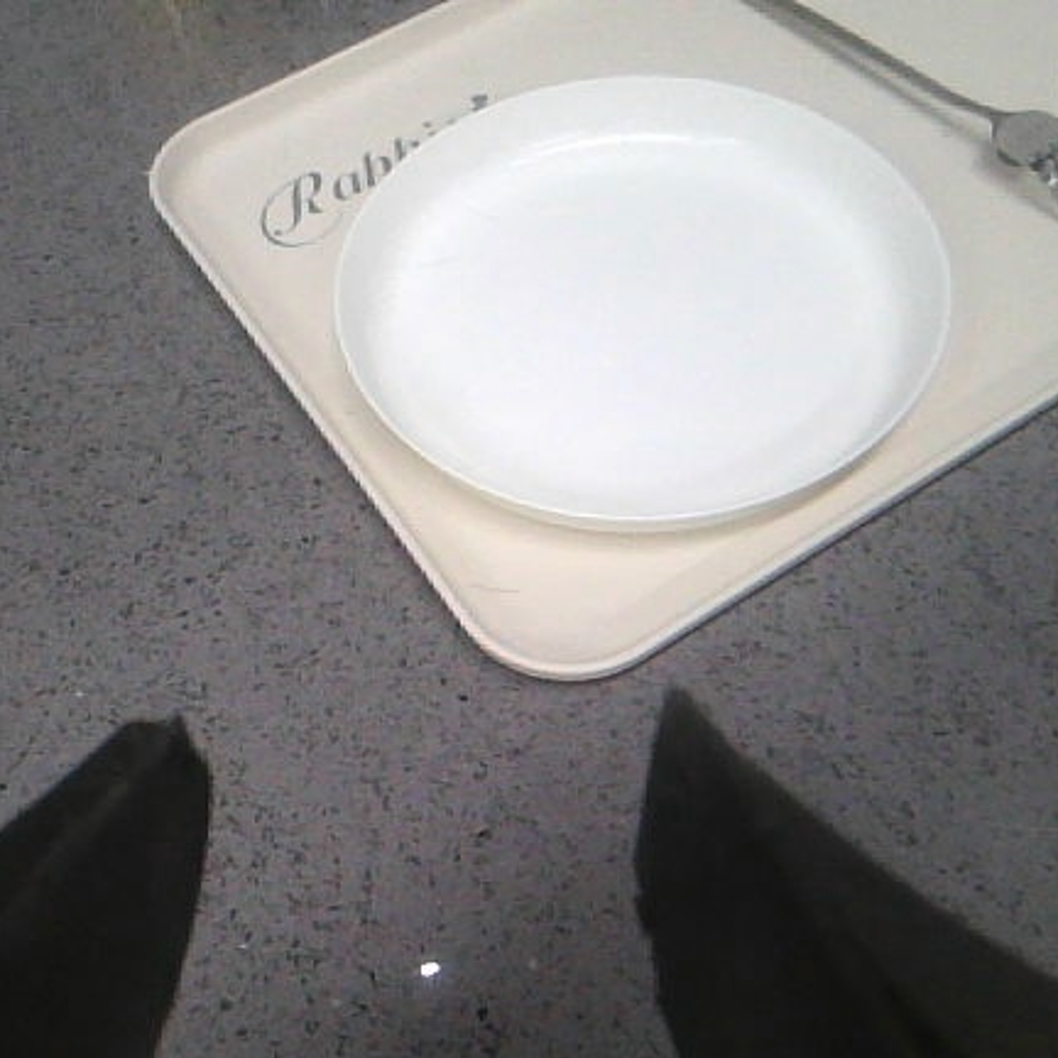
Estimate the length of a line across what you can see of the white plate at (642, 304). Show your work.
Physical span ≈ 18.2 cm
Edges: (336, 303), (949, 303)
Span in pixels = 949 - 336 = 613 px
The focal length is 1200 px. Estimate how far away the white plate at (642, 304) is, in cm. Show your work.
Depth = focal length * physical span / span in pixels = 1200 * 18.2 / 613 = 35.6 cm
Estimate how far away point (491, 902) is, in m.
0.289
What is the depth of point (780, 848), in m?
0.093
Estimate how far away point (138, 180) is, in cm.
44.8
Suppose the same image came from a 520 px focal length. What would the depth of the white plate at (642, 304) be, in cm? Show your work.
Depth = focal length * physical span / span in pixels = 520 * 18.2 / 613 = 15.4 cm
